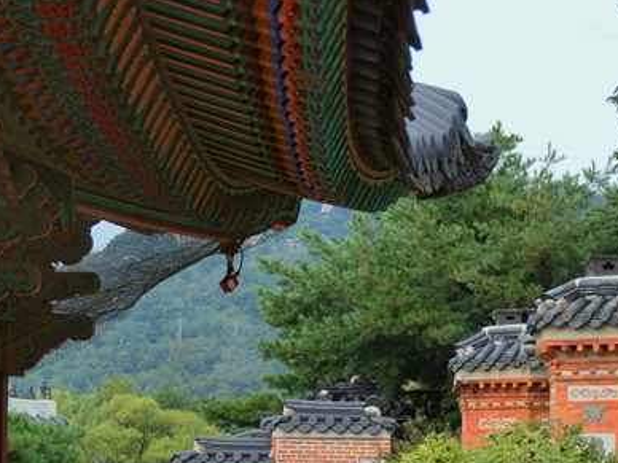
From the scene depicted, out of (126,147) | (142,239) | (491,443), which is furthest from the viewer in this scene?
(491,443)

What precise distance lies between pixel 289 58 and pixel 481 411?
88.8ft

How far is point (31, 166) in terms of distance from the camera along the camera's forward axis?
7644 mm

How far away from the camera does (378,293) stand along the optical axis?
4163 centimetres

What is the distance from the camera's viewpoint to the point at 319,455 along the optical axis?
35.2m

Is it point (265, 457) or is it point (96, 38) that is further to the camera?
point (265, 457)

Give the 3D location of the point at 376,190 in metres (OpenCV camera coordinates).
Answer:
(0.28, -0.17, 7.92)

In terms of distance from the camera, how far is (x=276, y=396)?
44.6 meters

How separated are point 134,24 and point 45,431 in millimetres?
20010

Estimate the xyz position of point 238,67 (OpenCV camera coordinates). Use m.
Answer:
(-0.22, -0.50, 5.78)

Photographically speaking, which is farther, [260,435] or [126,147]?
[260,435]

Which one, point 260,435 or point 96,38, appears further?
point 260,435

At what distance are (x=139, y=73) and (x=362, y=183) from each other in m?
1.62

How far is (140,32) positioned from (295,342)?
37210 mm

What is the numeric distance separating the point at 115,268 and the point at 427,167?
3877 millimetres

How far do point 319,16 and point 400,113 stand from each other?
1108mm

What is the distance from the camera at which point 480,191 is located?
43028 millimetres

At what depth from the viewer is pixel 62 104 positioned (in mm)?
6707

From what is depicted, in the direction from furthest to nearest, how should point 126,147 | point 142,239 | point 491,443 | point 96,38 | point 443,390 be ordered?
1. point 443,390
2. point 491,443
3. point 142,239
4. point 126,147
5. point 96,38

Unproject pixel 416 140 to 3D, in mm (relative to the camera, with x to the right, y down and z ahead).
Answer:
(440, -371, 7722)

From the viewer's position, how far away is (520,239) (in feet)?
132

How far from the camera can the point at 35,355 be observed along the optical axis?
11400mm

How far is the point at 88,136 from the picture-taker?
23.8 feet
